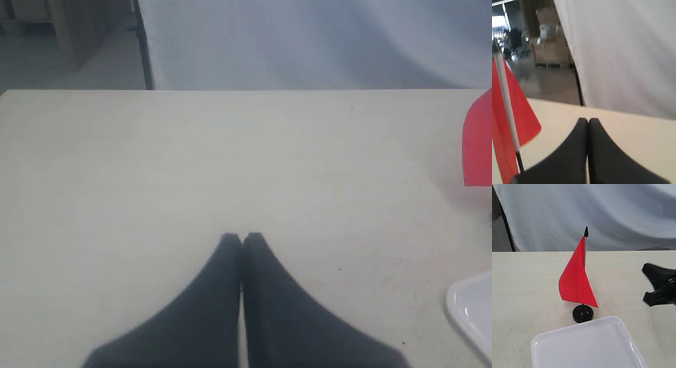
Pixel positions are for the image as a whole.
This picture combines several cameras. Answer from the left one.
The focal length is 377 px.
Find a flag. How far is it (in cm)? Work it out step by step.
Position in the image: (481, 150)
Opposite edges: (476, 99), (476, 185)
Size in pixels = 185 - 99 = 86 px
Real size ≈ 8.6 cm
Depth = focal length × real size / size in pixels = 377 × 8.6 / 86 = 37.7 cm
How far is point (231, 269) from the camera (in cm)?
9.4
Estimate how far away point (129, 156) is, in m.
0.488
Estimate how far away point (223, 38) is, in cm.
84.9
